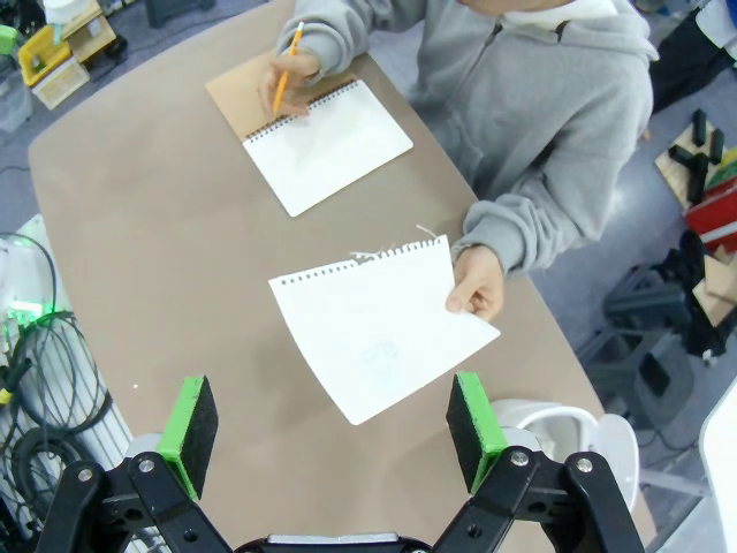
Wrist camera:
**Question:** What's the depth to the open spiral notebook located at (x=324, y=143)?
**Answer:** 0.579 metres

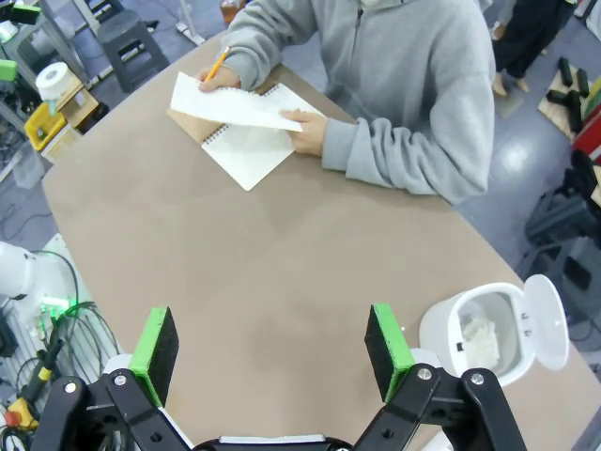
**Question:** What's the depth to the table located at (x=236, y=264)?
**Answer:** 0.552 metres

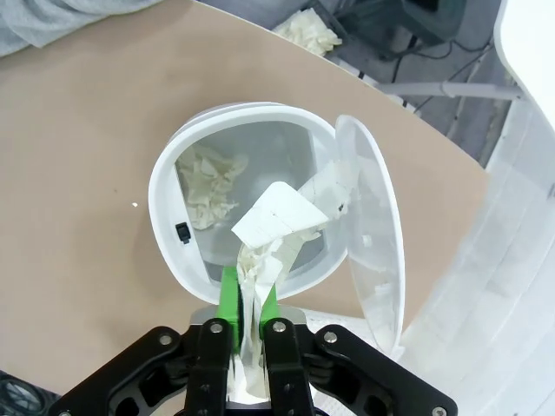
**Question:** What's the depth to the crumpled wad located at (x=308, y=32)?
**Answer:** 1.008 metres

